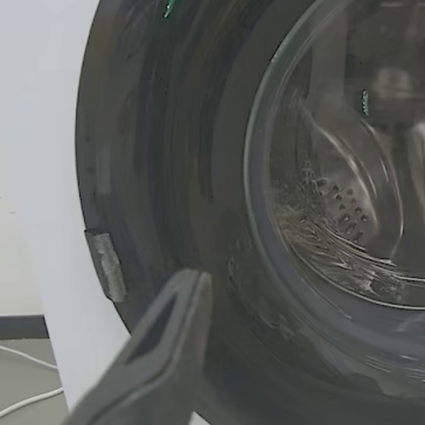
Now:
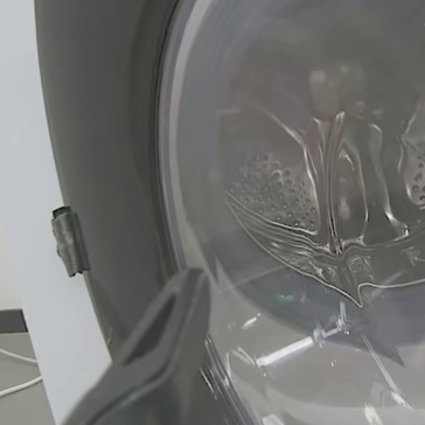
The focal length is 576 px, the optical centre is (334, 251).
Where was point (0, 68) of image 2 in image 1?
[30, 67]
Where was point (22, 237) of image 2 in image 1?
[48, 243]
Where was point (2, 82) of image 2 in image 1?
[33, 83]
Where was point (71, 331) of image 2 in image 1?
[98, 349]
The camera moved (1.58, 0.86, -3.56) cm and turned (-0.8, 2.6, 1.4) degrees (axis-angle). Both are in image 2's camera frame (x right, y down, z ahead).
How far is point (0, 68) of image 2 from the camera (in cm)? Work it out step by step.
In image 1: (30, 67)
Lens distortion: too large to triangulate
Estimated depth ≈ 36.3 cm
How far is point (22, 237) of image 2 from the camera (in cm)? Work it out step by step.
In image 1: (48, 243)
Lens distortion: small
Corrected for the turn = (48, 243) rotated by (0.8, -2.6, -1.4) degrees = (14, 242)
Shift in x = 14 - 22 = -8 px, too small to triangulate
Estimated depth ≈ 40.9 cm
